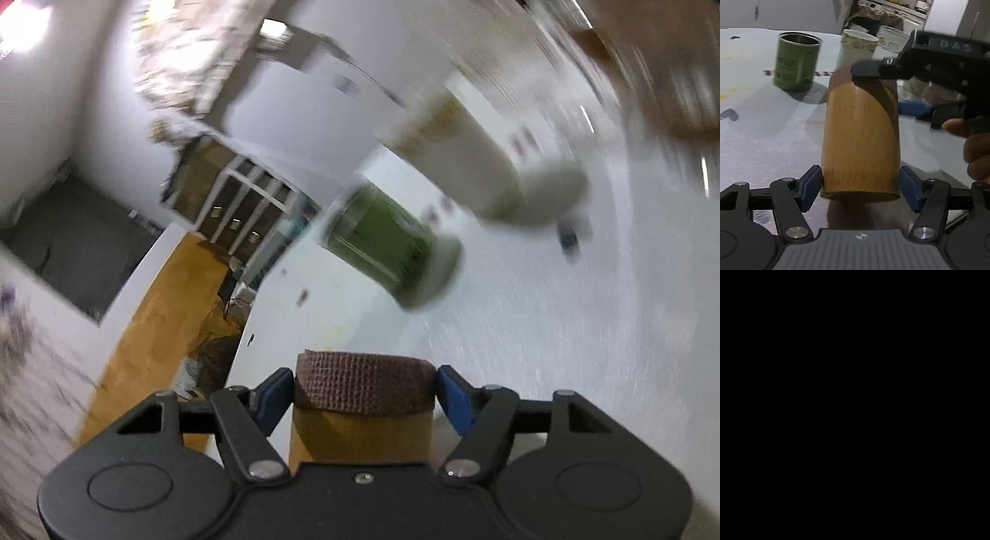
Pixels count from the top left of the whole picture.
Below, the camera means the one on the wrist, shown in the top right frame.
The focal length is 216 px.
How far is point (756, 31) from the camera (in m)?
0.565
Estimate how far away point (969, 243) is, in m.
0.051
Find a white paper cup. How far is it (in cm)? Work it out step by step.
Position in the image: (858, 49)
Opposite edges: (839, 48), (873, 55)
Size in pixels = sqrt((873 - 839)**2 + (55 - 48)**2) = 35 px
Physical size ~ 5.9 cm
Distance from the camera = focal length * physical size / size in pixels = 216 * 5.9 / 35 = 36.4 cm
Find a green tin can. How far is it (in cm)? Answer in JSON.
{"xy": [797, 65], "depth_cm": 31.2}
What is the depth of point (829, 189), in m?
0.133
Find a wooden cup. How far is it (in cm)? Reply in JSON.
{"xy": [861, 137], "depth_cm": 14.2}
